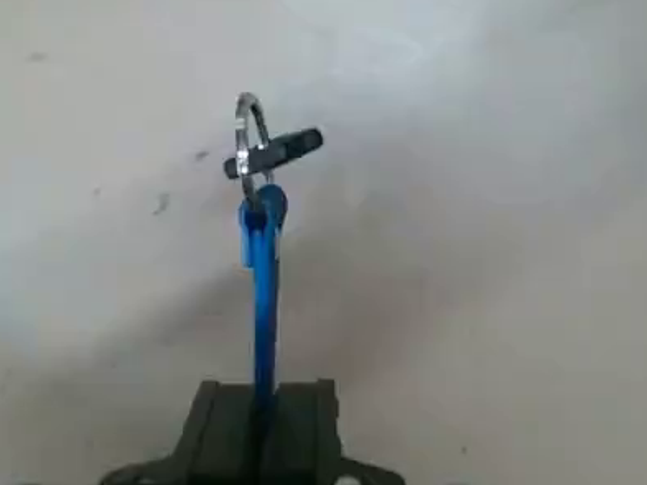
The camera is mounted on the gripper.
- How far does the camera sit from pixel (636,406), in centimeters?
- 35.9 centimeters.
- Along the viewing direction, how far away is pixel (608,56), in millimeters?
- 319 millimeters.
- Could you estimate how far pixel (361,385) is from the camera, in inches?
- 14.3 inches.
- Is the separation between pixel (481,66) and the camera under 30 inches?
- Yes.
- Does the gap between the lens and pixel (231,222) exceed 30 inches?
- No.
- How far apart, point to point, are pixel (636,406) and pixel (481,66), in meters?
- 0.207 meters.
